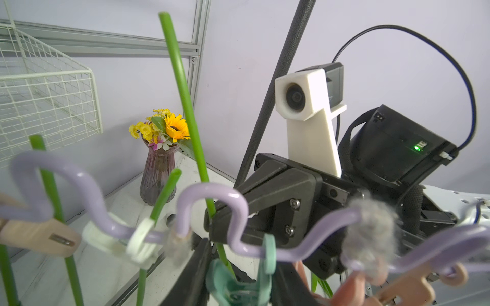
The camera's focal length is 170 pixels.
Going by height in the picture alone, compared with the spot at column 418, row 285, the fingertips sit higher.
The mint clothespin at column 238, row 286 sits 1.7 centimeters from the gripper's fingertips.
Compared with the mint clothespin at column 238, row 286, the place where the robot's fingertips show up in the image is higher.
